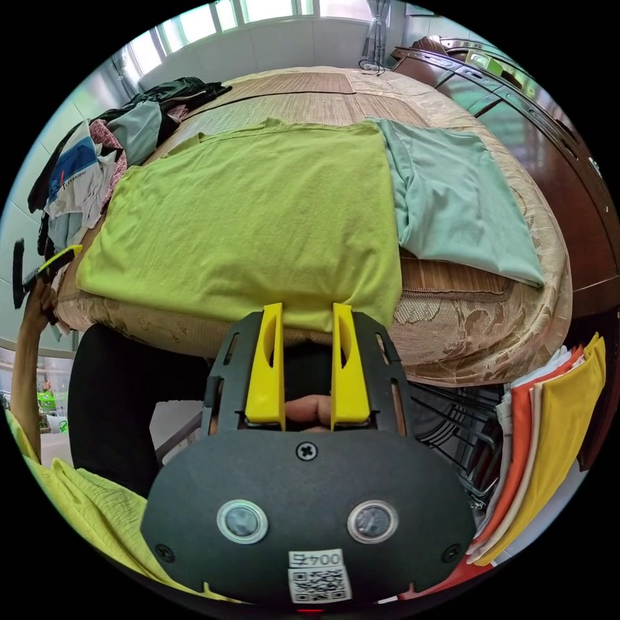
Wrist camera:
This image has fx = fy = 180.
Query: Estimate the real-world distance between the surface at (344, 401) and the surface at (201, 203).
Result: 29.0cm
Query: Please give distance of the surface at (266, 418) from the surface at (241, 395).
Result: 1.4cm
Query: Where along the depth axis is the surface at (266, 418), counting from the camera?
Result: 6.0cm
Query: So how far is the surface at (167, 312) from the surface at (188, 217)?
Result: 13.7cm
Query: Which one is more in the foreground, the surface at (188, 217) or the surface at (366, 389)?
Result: the surface at (366, 389)
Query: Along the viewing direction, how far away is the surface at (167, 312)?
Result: 21.3cm
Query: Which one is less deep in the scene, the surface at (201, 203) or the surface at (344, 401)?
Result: the surface at (344, 401)
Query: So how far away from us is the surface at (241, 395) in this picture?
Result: 6.6cm
